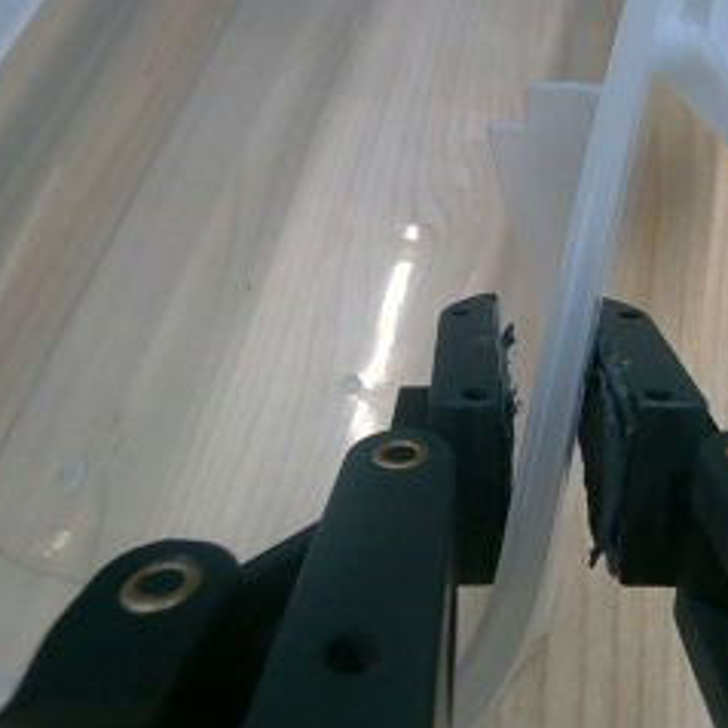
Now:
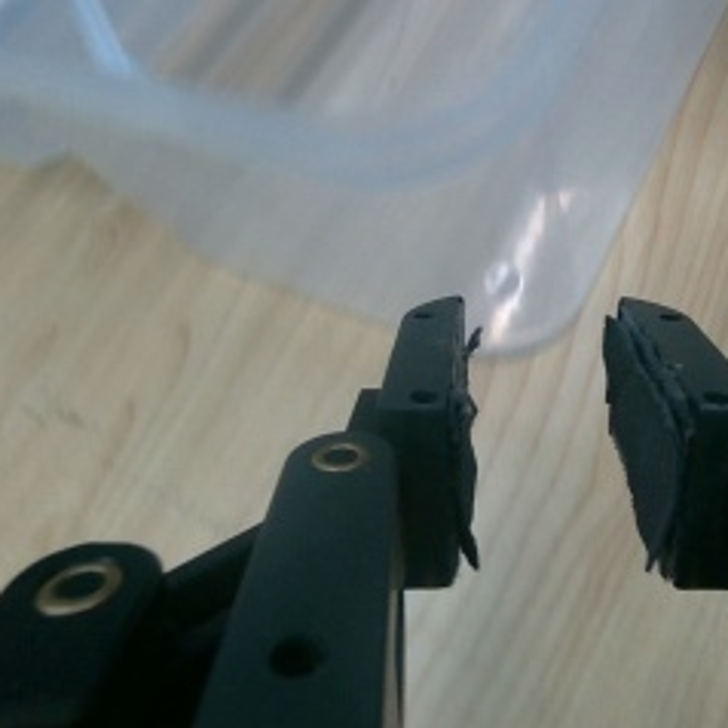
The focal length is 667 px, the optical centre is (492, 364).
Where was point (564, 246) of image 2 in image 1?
hidden
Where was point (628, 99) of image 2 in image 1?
[543, 305]
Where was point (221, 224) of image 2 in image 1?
[31, 537]
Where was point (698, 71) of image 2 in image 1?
[620, 259]
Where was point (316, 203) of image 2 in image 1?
[161, 493]
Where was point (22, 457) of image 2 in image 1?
out of view
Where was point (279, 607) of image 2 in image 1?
on the gripper
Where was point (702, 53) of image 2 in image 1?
[618, 234]
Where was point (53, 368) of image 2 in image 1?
out of view
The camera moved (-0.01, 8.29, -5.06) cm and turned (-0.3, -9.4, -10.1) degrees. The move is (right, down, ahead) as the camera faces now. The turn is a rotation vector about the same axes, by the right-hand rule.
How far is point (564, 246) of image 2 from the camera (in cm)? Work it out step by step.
In image 1: hidden, so can't triangulate
Estimated depth ≈ 21.8 cm
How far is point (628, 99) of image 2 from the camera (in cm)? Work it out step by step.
In image 1: (543, 305)
Lens distortion: small
Corrected for the turn = (543, 305) rotated by (0.3, 9.4, 10.1) degrees = (665, 320)
Shift in y = 320 - 99 = 221 px
Pixels from centre = 320 - 364 = -44 px
Depth = (focal length * move down - pixels from centre * move ahead) / shift = (667 * 8.29 - (-44) * (-5.06)) / 221 = (5529.43 - 222.64) / 221 = 5306.79 / 221 = 24.0 cm
